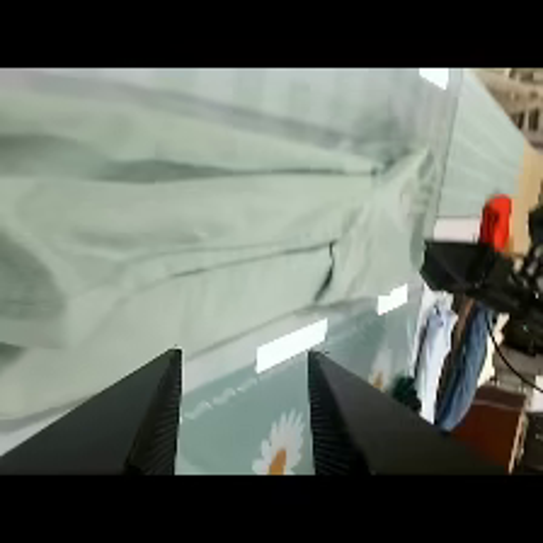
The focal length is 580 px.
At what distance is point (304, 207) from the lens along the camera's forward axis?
505 mm

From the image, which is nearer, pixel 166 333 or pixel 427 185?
pixel 166 333

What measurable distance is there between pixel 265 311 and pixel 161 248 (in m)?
0.16

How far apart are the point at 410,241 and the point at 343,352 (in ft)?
0.73

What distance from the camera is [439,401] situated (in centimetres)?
138.0

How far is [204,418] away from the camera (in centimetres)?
43.5

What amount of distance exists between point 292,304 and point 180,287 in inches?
6.80

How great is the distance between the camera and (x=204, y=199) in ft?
1.24

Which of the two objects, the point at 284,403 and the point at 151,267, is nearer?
the point at 151,267

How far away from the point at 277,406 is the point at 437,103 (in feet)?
1.62

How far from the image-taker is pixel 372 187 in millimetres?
642

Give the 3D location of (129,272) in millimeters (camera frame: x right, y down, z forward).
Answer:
(-70, -5, 329)

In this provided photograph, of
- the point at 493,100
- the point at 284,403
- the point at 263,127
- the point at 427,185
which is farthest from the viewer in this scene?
the point at 493,100

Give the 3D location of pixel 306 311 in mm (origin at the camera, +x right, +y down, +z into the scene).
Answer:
(51, 29, 558)

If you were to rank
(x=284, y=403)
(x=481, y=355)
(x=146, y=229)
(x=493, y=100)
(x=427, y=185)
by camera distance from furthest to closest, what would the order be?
(x=481, y=355) > (x=493, y=100) > (x=427, y=185) > (x=284, y=403) > (x=146, y=229)

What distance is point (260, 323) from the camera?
481 millimetres

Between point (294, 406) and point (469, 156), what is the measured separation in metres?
0.68

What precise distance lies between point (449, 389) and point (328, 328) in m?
0.87

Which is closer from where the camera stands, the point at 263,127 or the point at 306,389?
the point at 263,127

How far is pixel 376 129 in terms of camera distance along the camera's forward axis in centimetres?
61.8

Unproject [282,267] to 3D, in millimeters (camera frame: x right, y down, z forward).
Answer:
(25, -11, 494)

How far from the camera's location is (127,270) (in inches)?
12.89

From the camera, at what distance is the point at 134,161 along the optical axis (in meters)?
0.31
